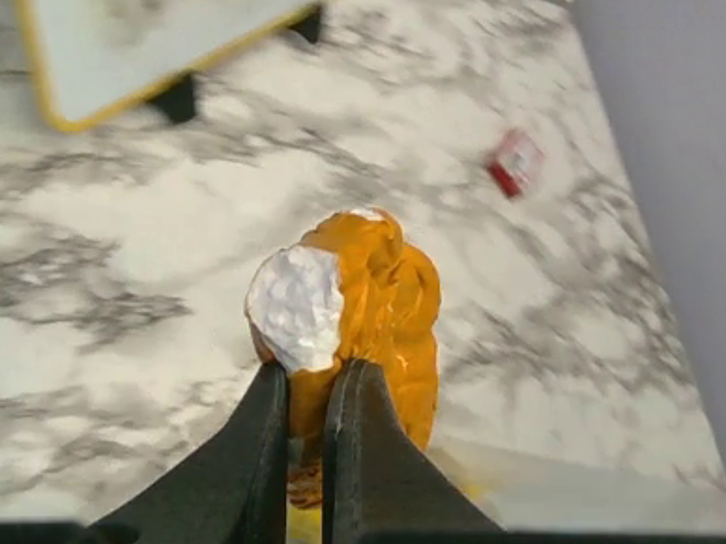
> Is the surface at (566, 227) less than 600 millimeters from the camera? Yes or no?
No
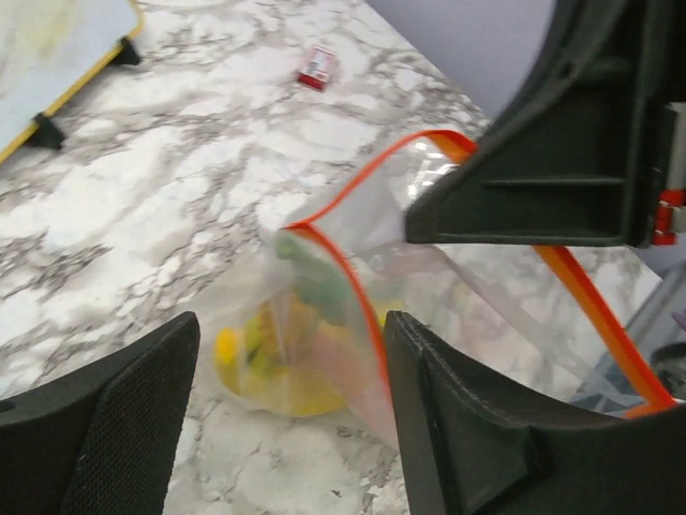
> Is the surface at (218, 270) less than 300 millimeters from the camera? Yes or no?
No
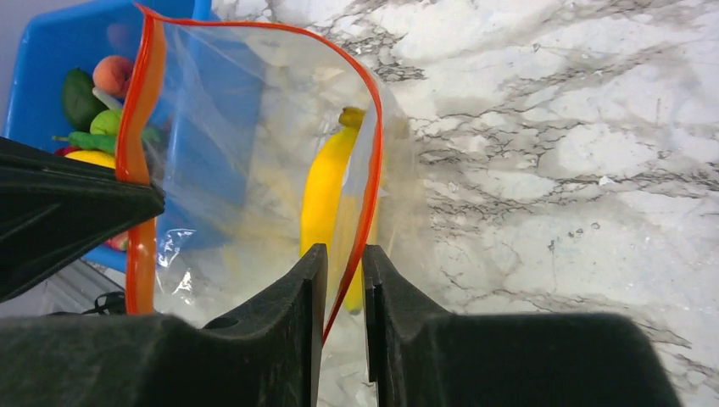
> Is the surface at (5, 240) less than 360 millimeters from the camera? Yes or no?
Yes
